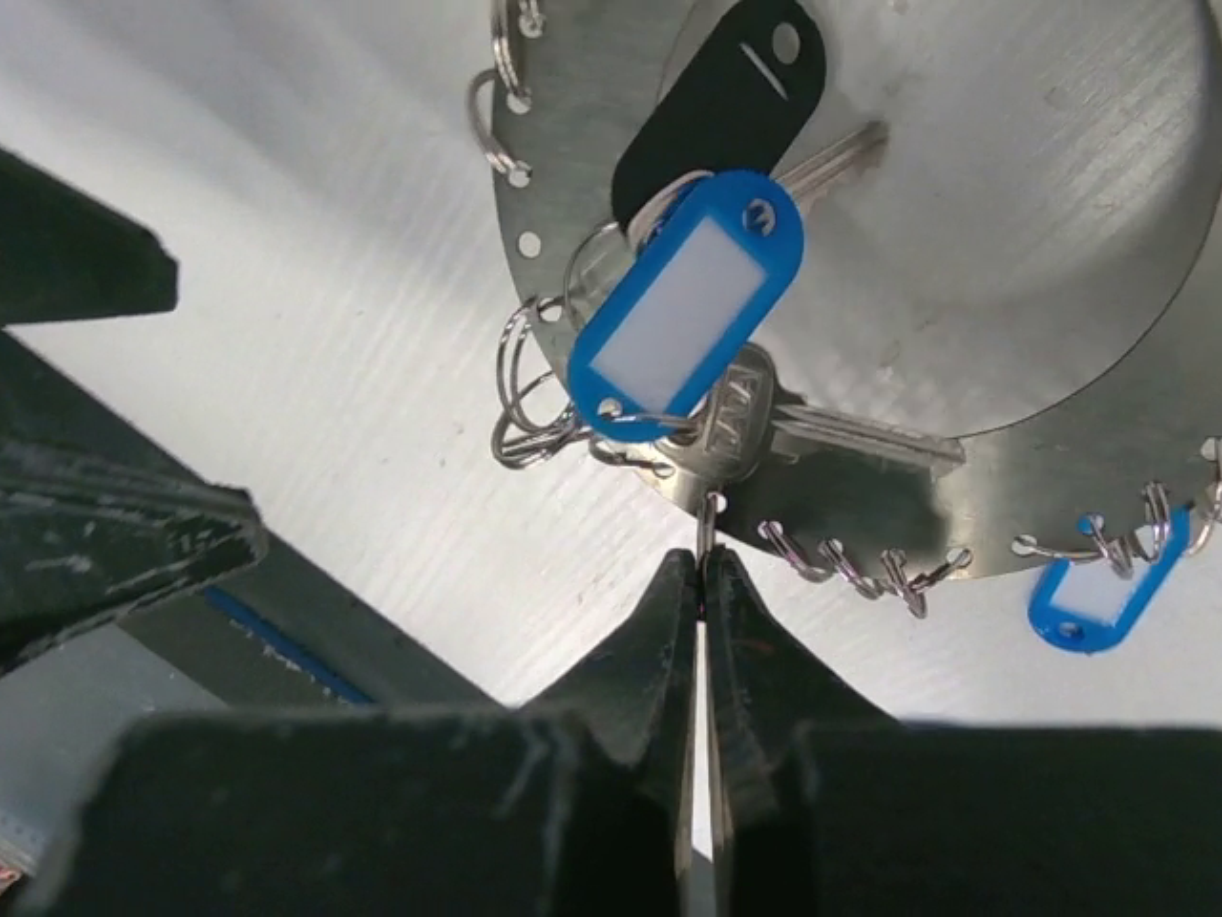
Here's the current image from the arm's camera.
Along its longest axis, the blue tag located at (694, 297) measures 1.7 inches.
The blue tag located at (694, 297) is roughly 0.8 inches across.
The image puts the blue tag located at (694, 297) at a depth of 4.7 inches.
